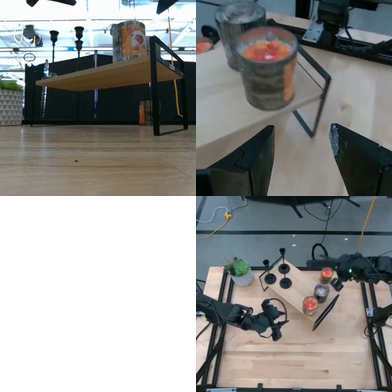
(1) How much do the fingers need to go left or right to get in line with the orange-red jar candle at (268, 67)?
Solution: left 0.029 meters
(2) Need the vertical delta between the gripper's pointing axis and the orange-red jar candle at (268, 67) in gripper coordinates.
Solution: up 0.022 meters
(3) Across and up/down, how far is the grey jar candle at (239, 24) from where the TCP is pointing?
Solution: left 0.074 meters and up 0.070 meters
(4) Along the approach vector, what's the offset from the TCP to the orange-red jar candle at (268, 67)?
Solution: 0.100 meters
